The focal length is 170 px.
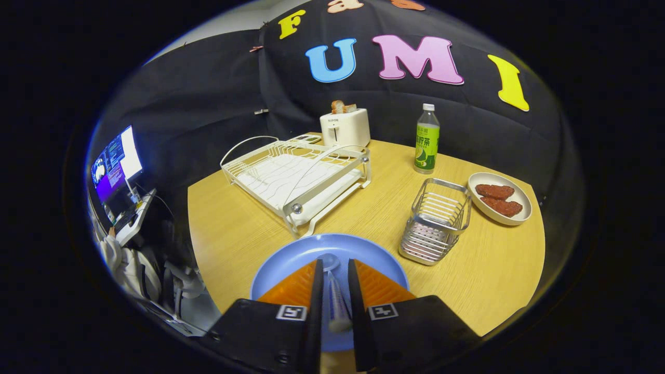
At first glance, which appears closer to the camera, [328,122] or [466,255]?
[466,255]

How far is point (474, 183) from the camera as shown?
1.095 feet

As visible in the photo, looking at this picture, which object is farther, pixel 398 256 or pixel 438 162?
pixel 438 162

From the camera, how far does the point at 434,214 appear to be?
0.28m

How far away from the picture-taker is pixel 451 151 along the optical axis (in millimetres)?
566

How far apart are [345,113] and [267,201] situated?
400mm

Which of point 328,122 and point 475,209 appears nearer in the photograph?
point 475,209

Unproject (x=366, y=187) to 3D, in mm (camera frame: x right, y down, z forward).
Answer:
(69, -19, 400)

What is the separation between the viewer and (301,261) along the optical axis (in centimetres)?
22.1

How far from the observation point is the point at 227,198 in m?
0.44

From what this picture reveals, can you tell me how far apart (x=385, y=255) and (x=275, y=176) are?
0.42 m

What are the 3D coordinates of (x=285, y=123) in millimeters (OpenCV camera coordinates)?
(-344, -535, 1004)

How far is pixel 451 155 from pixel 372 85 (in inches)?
18.73

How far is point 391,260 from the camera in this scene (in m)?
0.19

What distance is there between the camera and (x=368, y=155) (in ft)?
1.22

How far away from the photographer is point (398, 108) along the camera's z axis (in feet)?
1.93

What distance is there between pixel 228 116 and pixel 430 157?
1.10 metres
